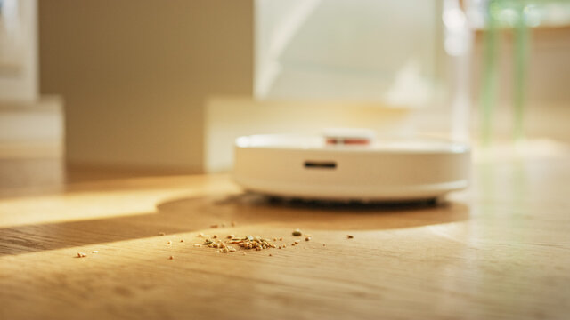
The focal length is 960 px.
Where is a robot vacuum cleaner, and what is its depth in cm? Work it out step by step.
Location: (349, 166)
Opposite edges: (235, 164), (468, 170)
Span in the image = sqrt((468 - 235)^2 + (170 - 164)^2) = 233 px
Physical span ≈ 34.5 cm
Depth = focal length * physical span / span in the image = 960 * 34.5 / 233 = 142.1 cm
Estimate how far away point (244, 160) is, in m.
1.486
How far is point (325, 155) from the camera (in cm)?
141.5
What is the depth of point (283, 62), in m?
1.850
